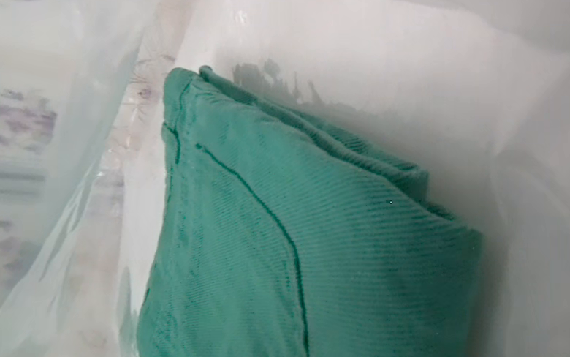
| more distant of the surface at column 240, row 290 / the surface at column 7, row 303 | The surface at column 7, row 303 |
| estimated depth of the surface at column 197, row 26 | 44.3 centimeters |
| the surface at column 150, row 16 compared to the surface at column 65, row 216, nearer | The surface at column 150, row 16 |
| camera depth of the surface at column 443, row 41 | 15.0 centimeters |
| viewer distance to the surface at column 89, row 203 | 73.4 centimeters |
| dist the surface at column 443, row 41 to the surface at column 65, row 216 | 66.2 centimeters |
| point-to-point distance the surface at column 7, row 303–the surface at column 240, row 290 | 51.4 centimeters |
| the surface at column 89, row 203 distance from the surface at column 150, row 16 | 30.8 centimeters |
